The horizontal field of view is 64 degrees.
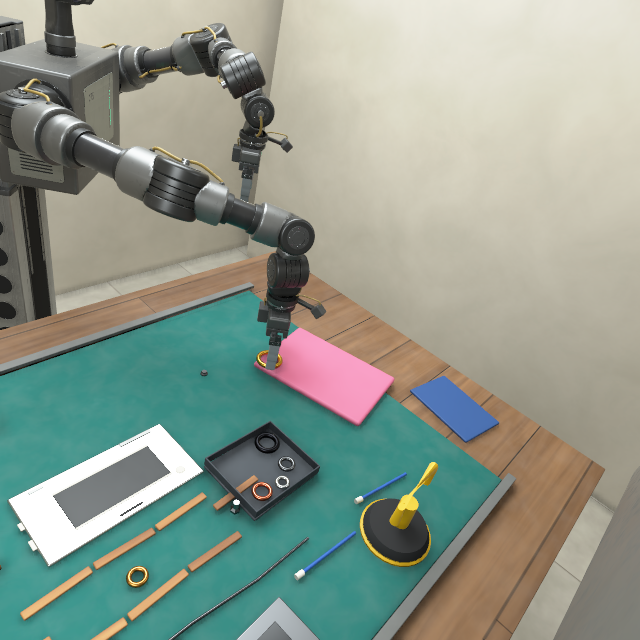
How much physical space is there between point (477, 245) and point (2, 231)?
1.668m

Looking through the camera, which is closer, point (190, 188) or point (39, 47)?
point (190, 188)

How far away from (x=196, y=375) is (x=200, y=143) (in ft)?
5.918

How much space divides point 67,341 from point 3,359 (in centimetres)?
12.6

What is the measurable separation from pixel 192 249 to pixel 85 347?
187.1 cm

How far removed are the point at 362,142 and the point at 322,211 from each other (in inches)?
16.69

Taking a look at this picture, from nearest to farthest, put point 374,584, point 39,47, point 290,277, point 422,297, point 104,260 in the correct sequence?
point 374,584 → point 290,277 → point 39,47 → point 422,297 → point 104,260

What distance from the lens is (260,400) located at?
3.554 feet

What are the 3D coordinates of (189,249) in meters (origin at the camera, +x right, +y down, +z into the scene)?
(-0.740, -0.400, 2.885)

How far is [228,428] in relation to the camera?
39.47 inches

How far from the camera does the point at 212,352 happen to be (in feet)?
3.859

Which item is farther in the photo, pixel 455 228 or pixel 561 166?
pixel 455 228

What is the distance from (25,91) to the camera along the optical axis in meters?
0.995

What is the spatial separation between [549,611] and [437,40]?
6.750ft

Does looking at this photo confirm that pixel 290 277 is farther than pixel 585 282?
No

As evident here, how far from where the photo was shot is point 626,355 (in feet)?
6.035

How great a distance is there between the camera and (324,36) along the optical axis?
228.2cm

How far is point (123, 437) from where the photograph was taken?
0.933 m

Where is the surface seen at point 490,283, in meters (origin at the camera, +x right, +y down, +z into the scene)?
(0.707, -0.151, 2.108)

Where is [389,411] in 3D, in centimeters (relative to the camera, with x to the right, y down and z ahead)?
(15.6, 20.5, 114.1)

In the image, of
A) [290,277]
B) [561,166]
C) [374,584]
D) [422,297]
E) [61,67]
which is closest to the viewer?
[374,584]

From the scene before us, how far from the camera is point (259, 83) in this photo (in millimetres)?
1134

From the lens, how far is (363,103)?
2252mm
